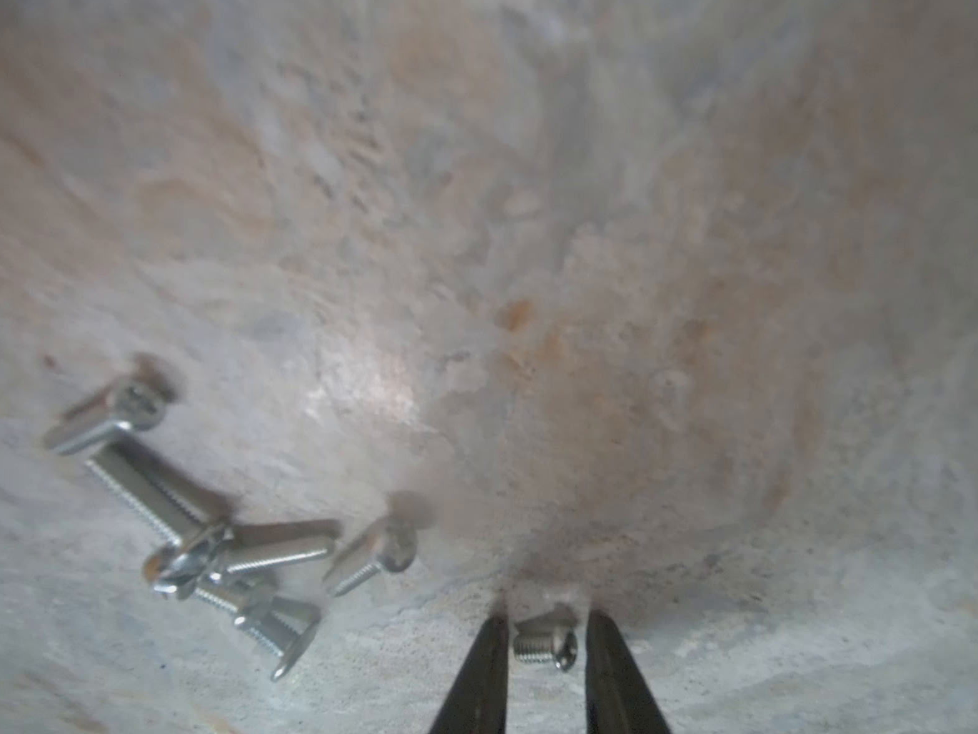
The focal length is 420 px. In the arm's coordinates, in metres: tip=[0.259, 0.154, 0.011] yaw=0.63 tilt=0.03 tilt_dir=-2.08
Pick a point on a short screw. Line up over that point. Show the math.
Short screw: at (545, 646)
Spot straight below the gripper: (548, 636)
Gap right in the picture ≈ 0.000 m
Gap up in the picture ≈ -0.002 m
Picture right, in the arm's axes = (cos(yaw), sin(yaw)) = (cos(0.63), sin(0.63)) = (0.808, 0.589)
Picture up, in the arm's axes = (-sin(yaw), cos(yaw)) = (-0.589, 0.808)
Move = gap right * picture right + gap up * picture up = 0.000 * (0.808, 0.589) + (-0.002) * (-0.589, 0.808) = (0.001, -0.002) m
Target = tip + move = (0.259, 0.154) + (0.001, -0.002) = (0.260, 0.152) m
Distance to move = sqrt(0.001^2 + (-0.002)^2) = 0.002 m
Lined up already (within 0.02 m)? 0.002 < 0.02, so yes
